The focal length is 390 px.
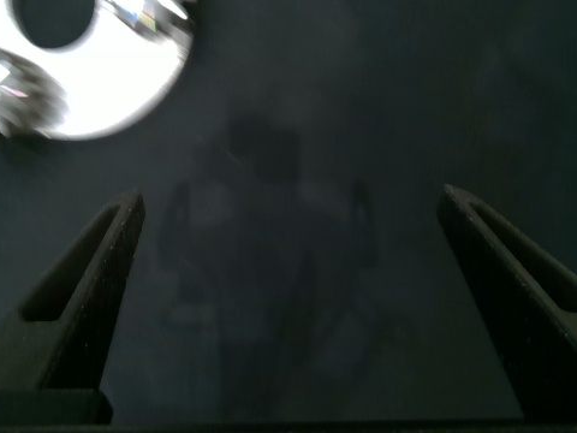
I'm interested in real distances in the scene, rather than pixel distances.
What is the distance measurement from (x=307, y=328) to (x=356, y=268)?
0.162 ft

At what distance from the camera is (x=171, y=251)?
0.752 feet

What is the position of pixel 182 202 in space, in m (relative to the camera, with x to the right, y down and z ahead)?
(-0.062, -0.008, 0.224)

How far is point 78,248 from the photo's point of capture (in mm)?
92

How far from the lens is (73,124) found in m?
0.204

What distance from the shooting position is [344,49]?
0.708 ft

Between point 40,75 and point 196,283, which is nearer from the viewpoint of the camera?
point 40,75

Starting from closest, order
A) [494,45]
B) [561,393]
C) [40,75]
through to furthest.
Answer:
[561,393] < [40,75] < [494,45]

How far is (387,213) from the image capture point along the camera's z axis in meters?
0.236

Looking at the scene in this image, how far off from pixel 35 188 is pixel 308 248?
0.163m

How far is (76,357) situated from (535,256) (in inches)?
4.13

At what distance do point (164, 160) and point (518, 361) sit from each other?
188mm

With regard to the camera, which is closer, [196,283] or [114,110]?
[114,110]

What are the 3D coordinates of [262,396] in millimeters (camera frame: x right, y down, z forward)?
(-17, 118, 255)

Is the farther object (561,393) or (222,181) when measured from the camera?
(222,181)

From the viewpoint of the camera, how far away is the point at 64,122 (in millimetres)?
203

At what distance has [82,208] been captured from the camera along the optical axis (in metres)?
0.219

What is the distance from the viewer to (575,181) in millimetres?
241

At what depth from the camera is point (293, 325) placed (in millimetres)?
246

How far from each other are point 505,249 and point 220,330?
184mm

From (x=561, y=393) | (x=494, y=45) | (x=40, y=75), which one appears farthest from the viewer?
(x=494, y=45)

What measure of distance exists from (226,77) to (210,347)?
6.43 inches

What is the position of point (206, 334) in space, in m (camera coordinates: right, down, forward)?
(-0.052, 0.075, 0.243)
